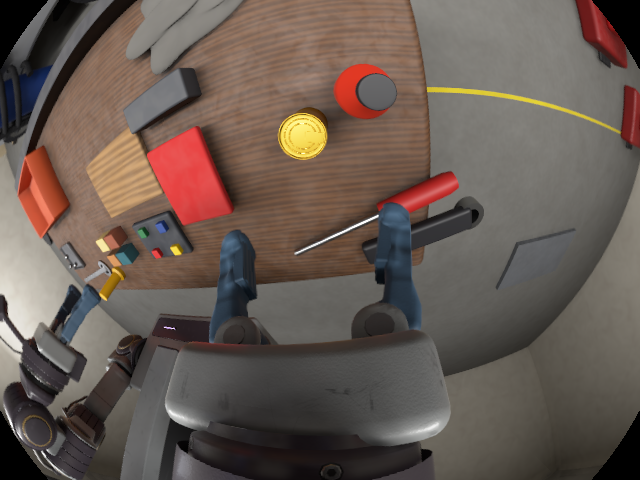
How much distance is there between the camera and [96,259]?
602mm

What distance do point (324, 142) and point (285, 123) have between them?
2.16 inches

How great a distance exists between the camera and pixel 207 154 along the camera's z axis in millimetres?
321

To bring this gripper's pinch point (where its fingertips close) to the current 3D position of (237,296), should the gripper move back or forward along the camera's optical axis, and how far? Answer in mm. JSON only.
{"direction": "back", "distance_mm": 34}

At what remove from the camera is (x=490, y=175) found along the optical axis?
3.862 feet

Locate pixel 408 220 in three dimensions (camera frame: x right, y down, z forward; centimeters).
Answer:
(4.2, -0.9, 9.8)

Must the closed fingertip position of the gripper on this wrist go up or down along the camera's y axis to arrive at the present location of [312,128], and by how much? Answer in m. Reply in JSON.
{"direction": "up", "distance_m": 0.132}

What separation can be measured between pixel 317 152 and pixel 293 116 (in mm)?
56

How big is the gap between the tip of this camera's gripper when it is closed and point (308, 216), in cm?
32.3

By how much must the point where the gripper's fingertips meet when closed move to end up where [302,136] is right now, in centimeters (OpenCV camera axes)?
(-1.8, -12.5, 12.9)

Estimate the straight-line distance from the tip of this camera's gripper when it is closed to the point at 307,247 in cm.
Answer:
33.6

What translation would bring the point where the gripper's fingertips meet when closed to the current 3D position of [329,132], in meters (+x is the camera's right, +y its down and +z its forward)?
(0.020, -0.174, 0.211)

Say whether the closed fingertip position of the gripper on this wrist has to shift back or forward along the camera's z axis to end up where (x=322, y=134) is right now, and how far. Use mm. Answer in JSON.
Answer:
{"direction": "forward", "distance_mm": 125}

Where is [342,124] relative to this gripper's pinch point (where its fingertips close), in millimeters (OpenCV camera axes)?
(41, -185, 201)

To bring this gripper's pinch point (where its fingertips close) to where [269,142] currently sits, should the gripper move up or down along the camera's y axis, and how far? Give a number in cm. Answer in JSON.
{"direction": "up", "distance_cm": 16.4}

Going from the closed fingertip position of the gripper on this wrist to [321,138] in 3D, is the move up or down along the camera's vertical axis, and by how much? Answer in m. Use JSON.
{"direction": "up", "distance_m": 0.121}

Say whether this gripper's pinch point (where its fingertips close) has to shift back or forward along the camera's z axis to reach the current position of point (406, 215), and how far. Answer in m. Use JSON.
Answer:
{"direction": "back", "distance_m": 0.022}

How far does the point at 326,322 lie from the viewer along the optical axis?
2.37m

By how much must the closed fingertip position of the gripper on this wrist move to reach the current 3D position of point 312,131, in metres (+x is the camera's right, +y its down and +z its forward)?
(-0.005, -0.129, 0.125)

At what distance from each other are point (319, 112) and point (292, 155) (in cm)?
9.3
